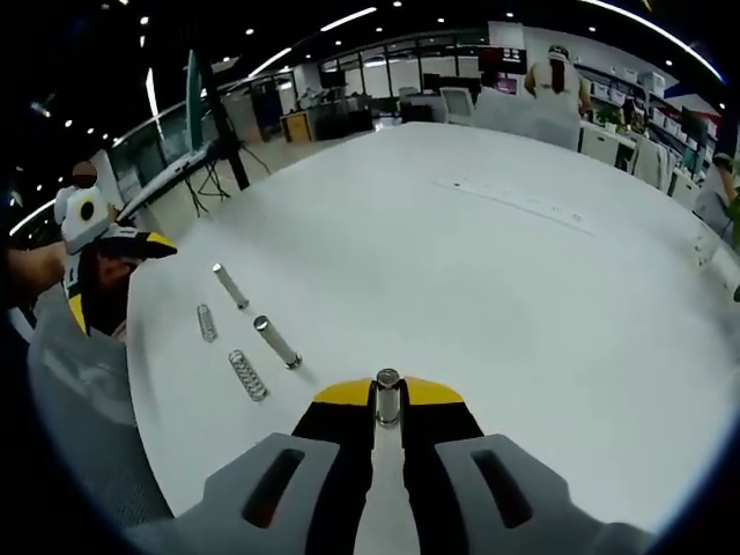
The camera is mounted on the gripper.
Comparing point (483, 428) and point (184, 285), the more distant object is point (184, 285).
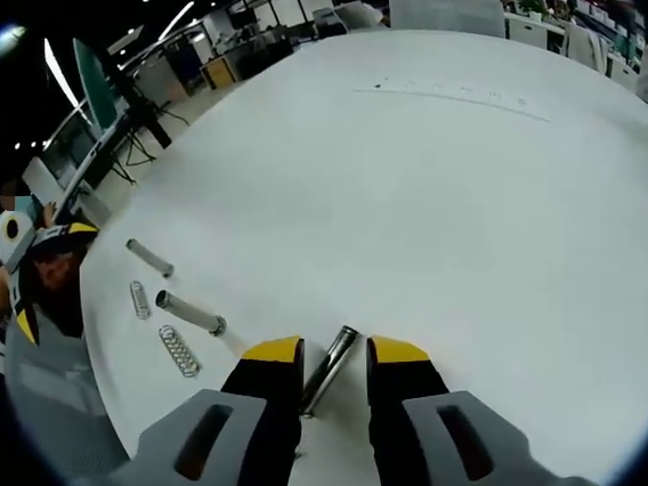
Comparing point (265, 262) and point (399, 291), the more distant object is point (265, 262).
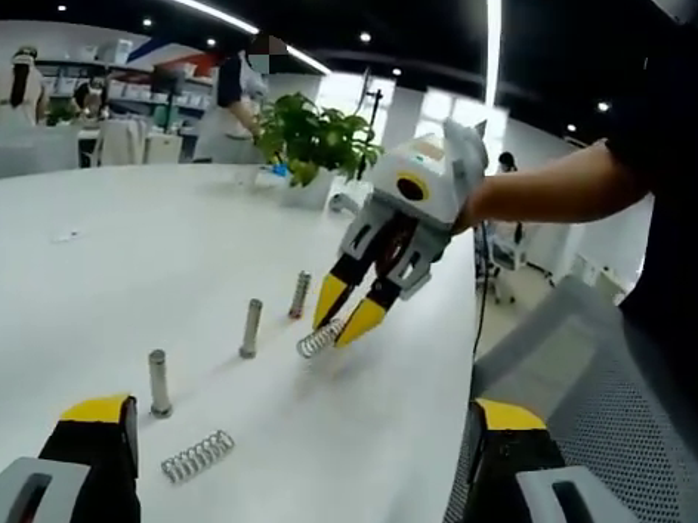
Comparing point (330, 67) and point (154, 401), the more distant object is point (330, 67).
